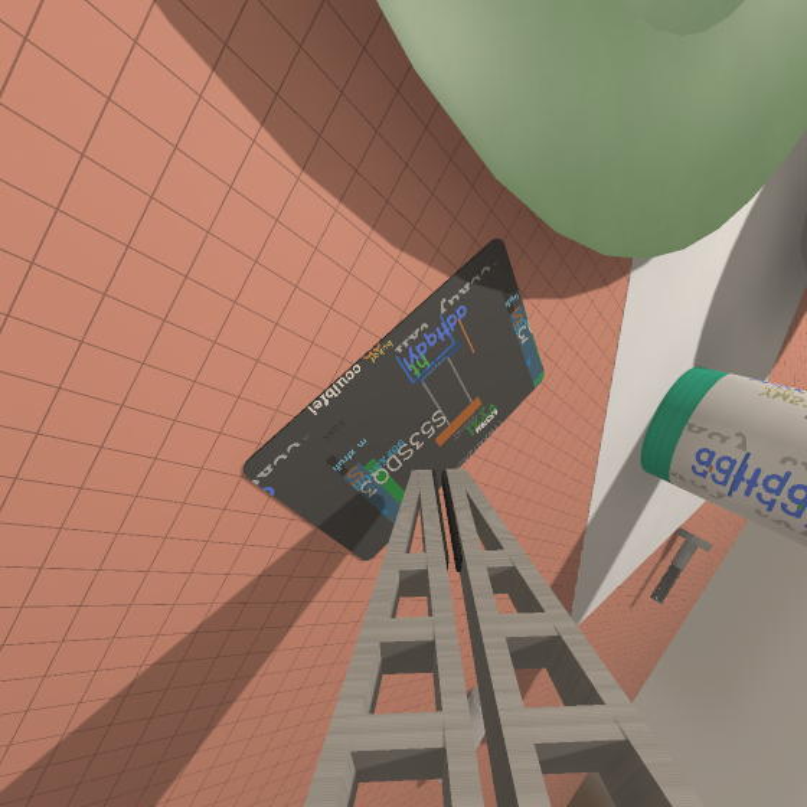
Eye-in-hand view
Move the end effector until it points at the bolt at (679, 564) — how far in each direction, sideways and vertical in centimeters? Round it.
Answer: Right 23 centimeters, down 21 centimeters
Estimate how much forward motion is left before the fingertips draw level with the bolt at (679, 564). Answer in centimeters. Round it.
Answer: ~11 centimeters
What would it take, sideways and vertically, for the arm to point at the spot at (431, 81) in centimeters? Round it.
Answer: Left 0 centimeters, up 8 centimeters
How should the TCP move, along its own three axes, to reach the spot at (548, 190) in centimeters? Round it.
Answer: Right 2 centimeters, up 6 centimeters, forward 2 centimeters
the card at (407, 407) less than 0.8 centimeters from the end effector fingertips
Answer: No
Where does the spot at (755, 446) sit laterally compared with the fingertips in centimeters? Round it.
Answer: Right 15 centimeters
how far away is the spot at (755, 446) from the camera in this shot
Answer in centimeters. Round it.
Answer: ~16 centimeters
